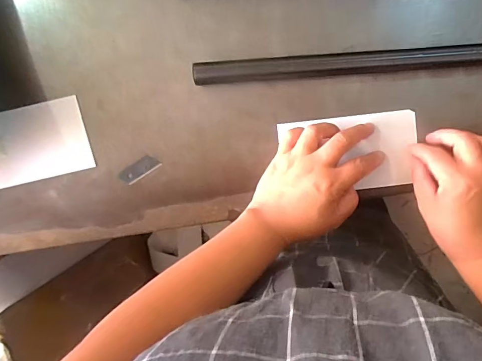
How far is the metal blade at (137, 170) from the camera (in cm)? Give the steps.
Endpoints: (121, 181), (157, 158)
Physical size ≈ 4.7 cm
Apparent size = √((157 − 121)² + (181 − 158)²) = 43 px
Focal length ≈ 380 px
Depth = focal length × physical size ÷ apparent size = 380 × 4.7 ÷ 43 = 41.5 cm
